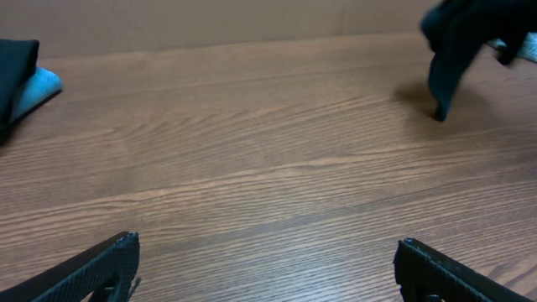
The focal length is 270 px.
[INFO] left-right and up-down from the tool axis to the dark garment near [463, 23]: right by 23.5 centimeters; up by 6.7 centimeters
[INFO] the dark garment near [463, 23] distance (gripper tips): 38.1 centimeters
